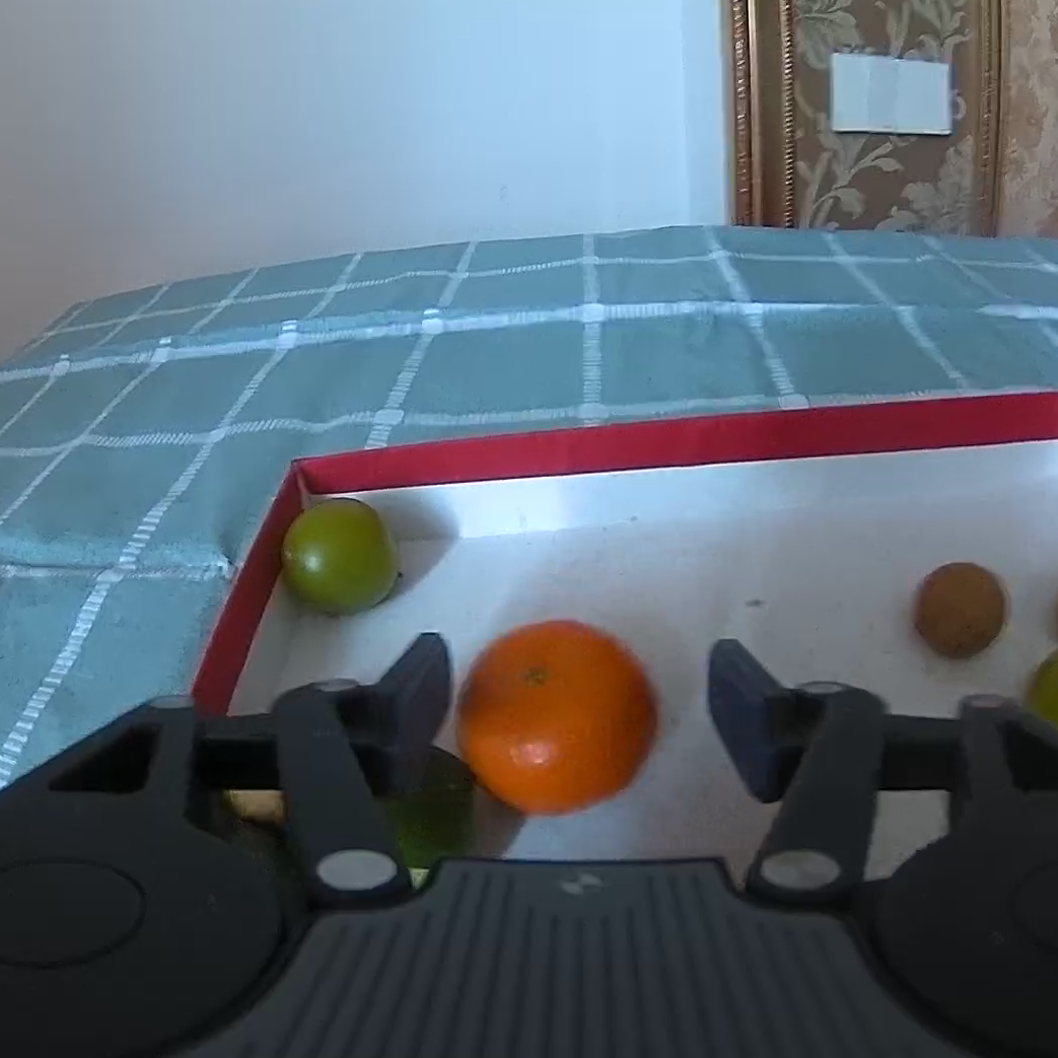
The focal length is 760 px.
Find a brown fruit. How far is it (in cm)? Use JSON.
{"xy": [960, 609], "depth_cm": 18.0}
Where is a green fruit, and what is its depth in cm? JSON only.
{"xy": [340, 553], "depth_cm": 20.5}
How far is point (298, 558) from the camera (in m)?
0.203
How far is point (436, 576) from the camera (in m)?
0.231
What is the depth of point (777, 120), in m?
0.701
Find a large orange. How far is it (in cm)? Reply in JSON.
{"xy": [556, 715], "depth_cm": 14.4}
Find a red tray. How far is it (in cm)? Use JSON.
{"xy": [701, 441], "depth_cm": 24.1}
